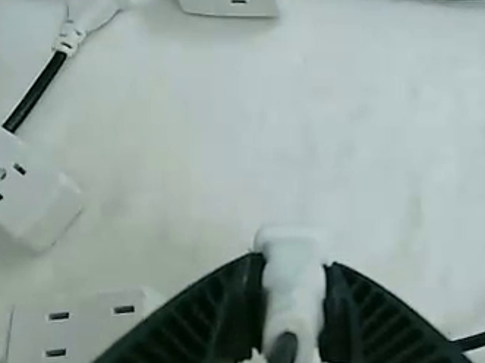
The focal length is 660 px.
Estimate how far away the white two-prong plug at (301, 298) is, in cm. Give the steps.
True span ≈ 1.1 cm
Edge pixels: (265, 298), (323, 298)
Span in the image = 323 - 265 = 58 px
Depth = focal length * true span / span in the image = 660 * 1.1 / 58 = 12.5 cm
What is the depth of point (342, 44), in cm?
27.3
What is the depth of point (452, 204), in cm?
23.5
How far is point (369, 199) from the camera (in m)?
0.240
